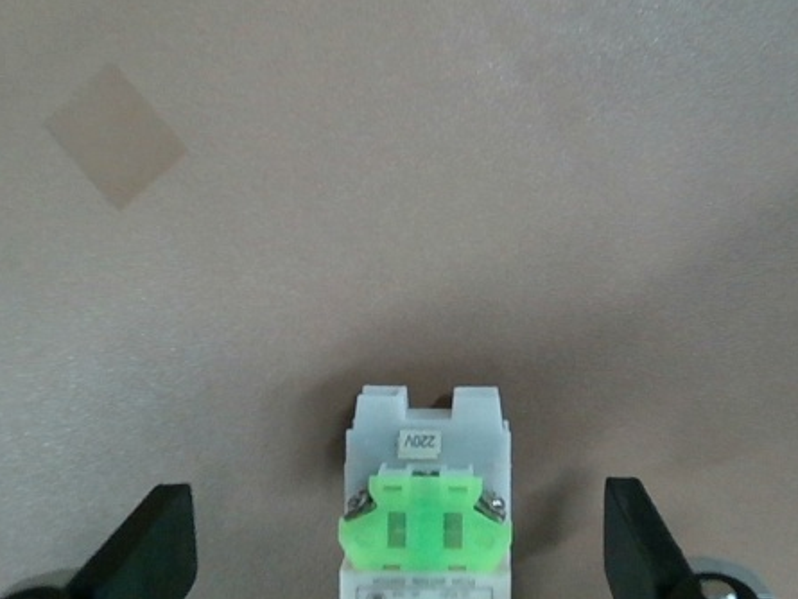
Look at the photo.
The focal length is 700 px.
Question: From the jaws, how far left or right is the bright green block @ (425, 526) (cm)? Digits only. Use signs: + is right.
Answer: 0.6

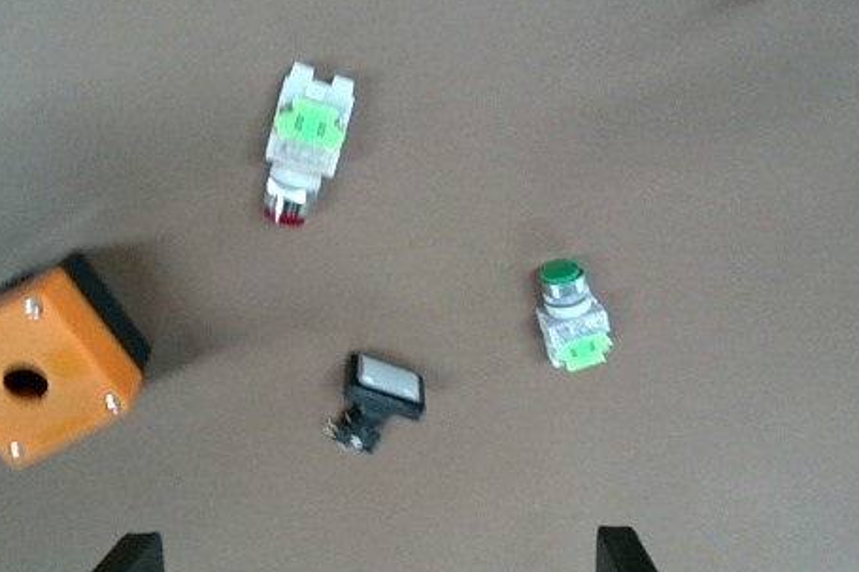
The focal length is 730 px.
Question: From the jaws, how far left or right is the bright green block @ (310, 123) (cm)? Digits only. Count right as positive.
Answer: -5.3

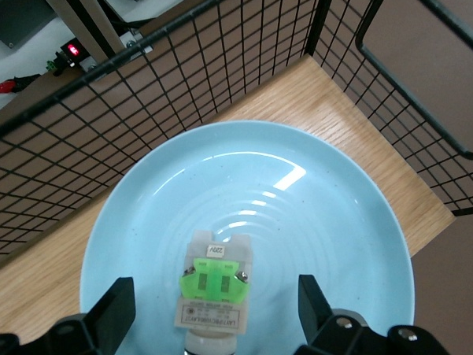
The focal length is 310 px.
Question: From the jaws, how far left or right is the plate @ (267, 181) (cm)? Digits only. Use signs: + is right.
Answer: 3.0

